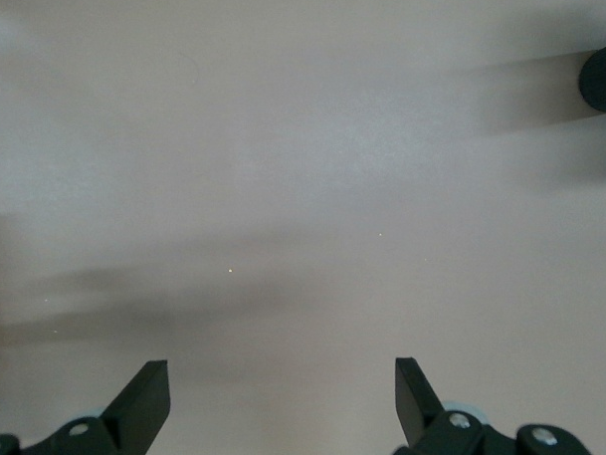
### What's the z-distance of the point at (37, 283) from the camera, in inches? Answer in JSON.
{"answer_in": 25.1}

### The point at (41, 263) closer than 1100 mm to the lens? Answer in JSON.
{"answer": true}

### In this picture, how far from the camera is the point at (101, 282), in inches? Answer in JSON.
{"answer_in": 24.9}

